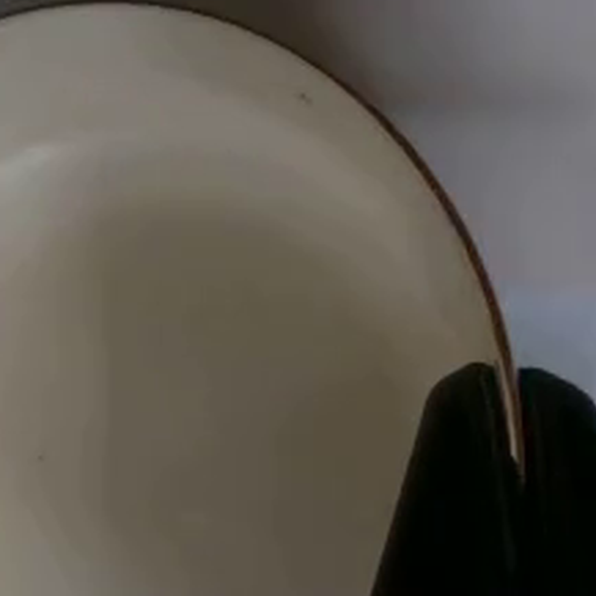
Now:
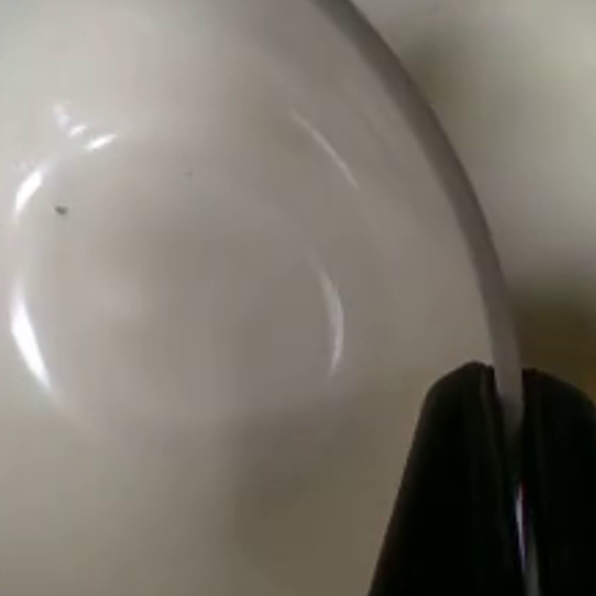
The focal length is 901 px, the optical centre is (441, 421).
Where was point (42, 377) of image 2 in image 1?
out of view
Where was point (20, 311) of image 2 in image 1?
out of view
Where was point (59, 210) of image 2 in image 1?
out of view
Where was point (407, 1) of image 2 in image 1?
out of view
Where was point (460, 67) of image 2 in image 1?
out of view
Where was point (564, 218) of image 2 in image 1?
out of view
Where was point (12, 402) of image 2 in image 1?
out of view
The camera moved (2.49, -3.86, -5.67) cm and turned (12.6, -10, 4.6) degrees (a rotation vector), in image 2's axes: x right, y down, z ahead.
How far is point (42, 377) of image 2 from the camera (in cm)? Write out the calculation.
Match in image 1: out of view, so can't triangulate
Depth ≈ 19.3 cm
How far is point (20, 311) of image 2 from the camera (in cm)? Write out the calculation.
Match in image 1: out of view, so can't triangulate
Depth ≈ 18.9 cm
